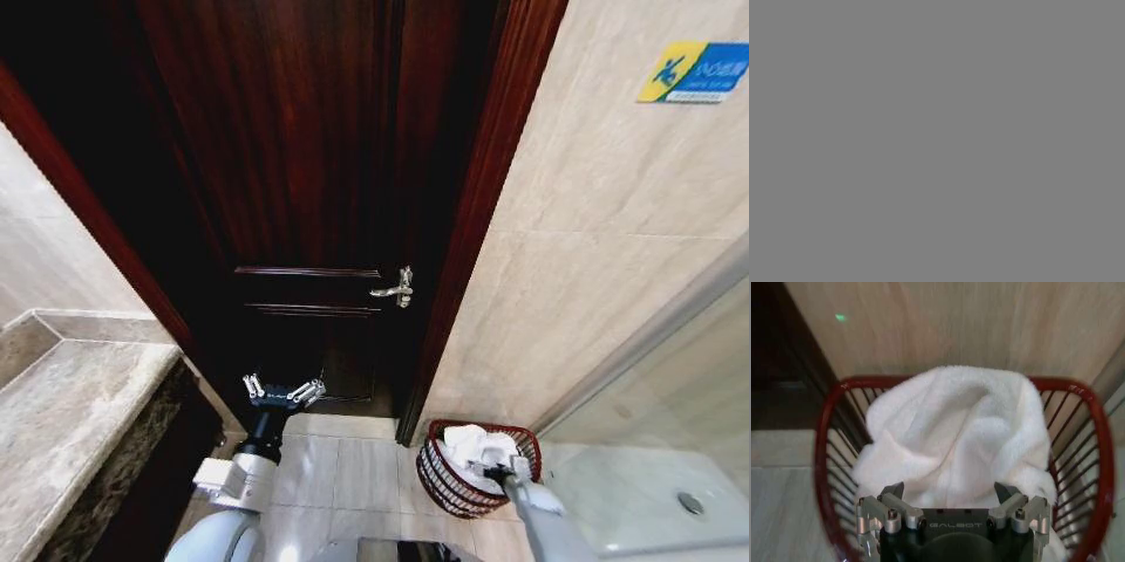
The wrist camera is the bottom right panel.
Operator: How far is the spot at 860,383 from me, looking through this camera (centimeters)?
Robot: The depth is 31.4 cm.
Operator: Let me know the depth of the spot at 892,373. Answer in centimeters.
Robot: 33.8 cm.
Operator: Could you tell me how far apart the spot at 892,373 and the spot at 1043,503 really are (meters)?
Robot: I'd say 0.277 m.
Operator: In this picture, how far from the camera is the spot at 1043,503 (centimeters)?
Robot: 14.5 cm from the camera.
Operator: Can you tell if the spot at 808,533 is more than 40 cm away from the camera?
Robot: Yes
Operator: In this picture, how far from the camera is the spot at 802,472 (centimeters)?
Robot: Roughly 68.2 cm from the viewpoint.
